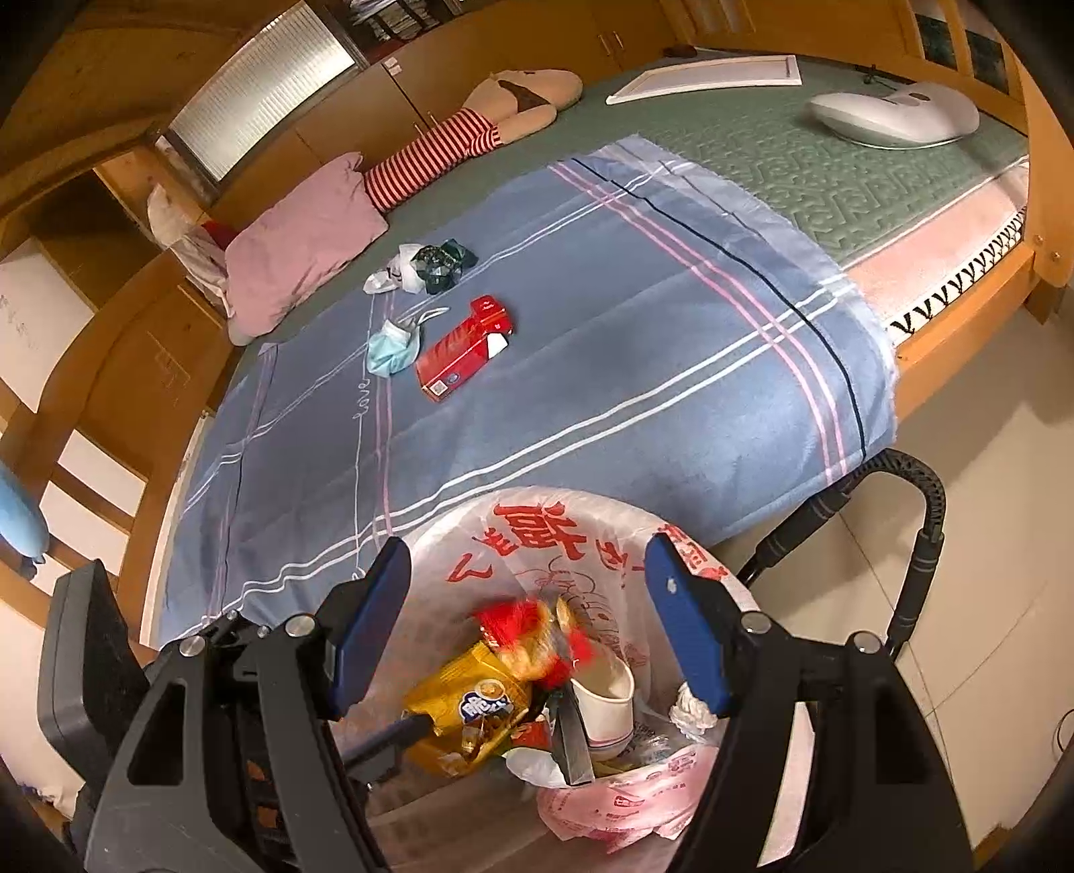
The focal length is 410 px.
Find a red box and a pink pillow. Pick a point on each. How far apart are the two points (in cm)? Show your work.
Red box: at (442, 368), depth ~ 36.0 cm
Pink pillow: at (319, 228), depth ~ 87.5 cm
Gap in the image plane ~ 67.6 cm
Depth gap = 87.5 - 36.0 = 51.5 cm
Distance = sqrt(gap in the image plane**2 + depth gap**2) = sqrt(67.6**2 + 51.5**2) = 85.0 cm
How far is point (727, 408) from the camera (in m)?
0.245
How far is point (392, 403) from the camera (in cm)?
41.2
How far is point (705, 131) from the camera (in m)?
0.476
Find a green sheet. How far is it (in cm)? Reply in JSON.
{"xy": [848, 195], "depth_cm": 27.7}
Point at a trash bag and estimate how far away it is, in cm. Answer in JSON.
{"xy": [576, 546], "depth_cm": 19.9}
